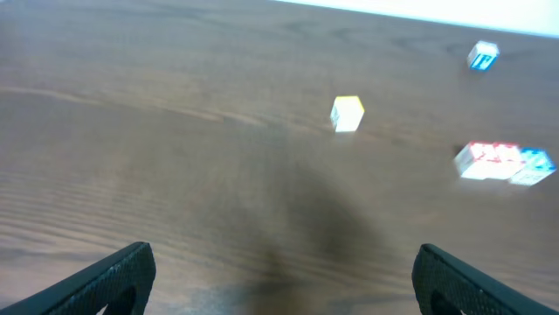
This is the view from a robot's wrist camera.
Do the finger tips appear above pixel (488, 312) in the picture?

Yes.

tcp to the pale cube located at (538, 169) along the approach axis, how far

Approx. 209 mm.

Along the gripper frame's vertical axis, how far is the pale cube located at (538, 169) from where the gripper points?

Down 78 mm.

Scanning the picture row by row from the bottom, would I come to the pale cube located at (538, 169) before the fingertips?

No.

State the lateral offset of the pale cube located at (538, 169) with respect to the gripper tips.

Right 289 mm.

